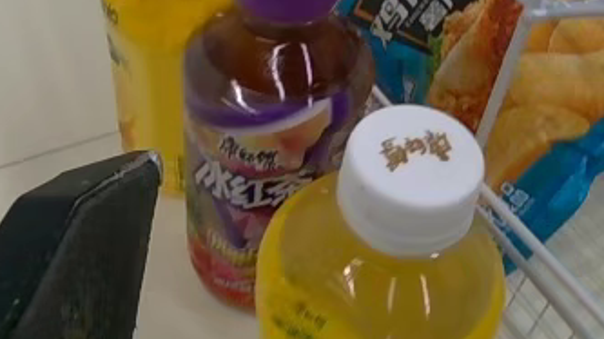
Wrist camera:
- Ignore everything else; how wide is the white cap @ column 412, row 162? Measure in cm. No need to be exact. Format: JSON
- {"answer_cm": 3}
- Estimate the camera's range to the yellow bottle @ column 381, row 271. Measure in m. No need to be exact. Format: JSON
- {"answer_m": 0.16}
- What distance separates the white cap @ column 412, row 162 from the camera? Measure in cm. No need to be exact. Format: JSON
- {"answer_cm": 15}
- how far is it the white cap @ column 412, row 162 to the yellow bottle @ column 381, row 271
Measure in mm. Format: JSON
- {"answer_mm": 26}
